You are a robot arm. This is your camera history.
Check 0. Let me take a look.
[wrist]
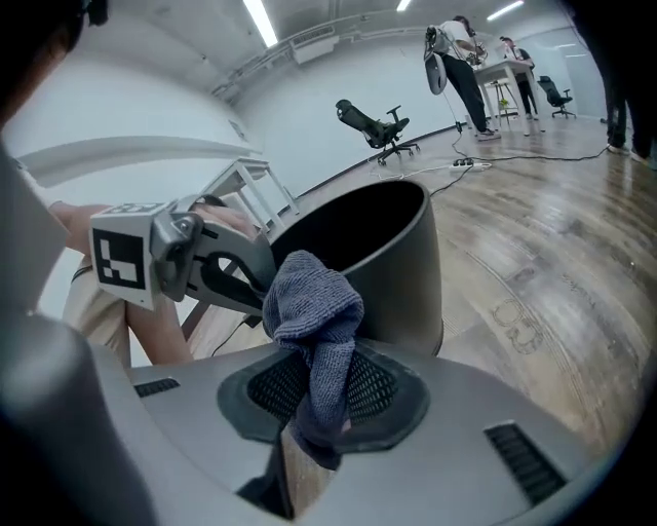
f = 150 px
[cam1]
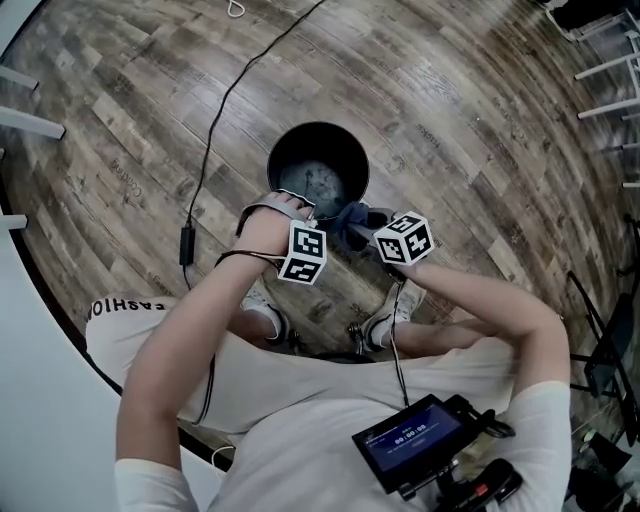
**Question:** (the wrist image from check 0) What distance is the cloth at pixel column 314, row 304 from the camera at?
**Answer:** Somewhere near 3.2 inches.

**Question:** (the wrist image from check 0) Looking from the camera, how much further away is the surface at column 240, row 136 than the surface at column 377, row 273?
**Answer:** Estimated 85.8 inches.

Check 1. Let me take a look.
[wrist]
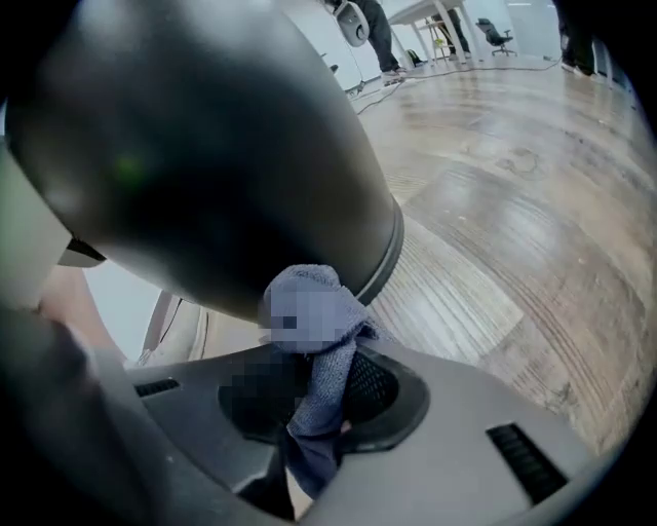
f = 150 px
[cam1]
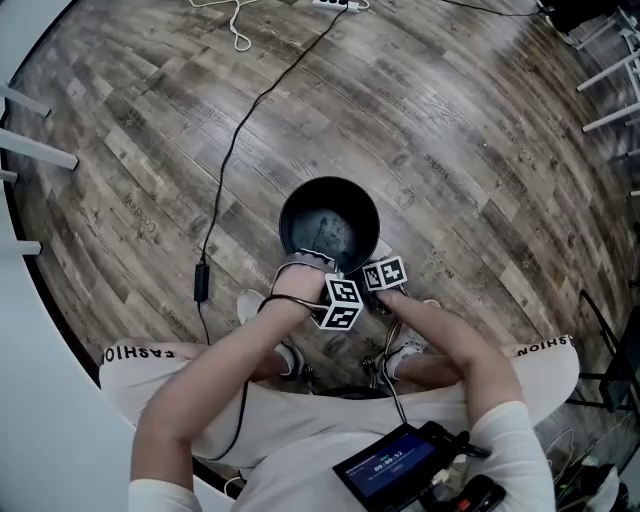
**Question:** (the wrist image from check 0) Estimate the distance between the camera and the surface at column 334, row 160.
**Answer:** That's 122.6 inches.

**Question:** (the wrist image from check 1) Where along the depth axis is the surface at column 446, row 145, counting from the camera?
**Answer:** It's 5.9 inches away.

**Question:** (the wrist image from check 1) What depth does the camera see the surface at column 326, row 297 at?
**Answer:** About 3.3 inches.

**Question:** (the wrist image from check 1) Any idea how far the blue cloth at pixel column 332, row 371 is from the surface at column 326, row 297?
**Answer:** I get 1.7 inches.

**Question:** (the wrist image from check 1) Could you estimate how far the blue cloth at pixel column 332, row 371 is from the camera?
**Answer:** It's 3.0 inches away.

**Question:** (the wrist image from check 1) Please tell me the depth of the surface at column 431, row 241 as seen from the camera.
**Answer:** It's about 4.4 inches away.

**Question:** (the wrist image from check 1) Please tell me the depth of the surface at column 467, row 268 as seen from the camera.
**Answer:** That's 3.4 inches.

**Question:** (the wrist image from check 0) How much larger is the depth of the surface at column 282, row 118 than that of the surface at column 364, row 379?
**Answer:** The surface at column 282, row 118 is 97.9 inches farther back.

